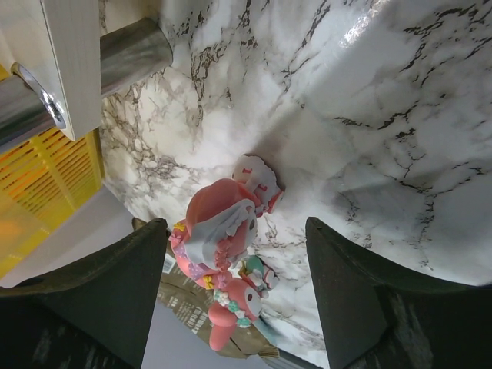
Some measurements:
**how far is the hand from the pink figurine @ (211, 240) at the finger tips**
Approximately 1.5 centimetres

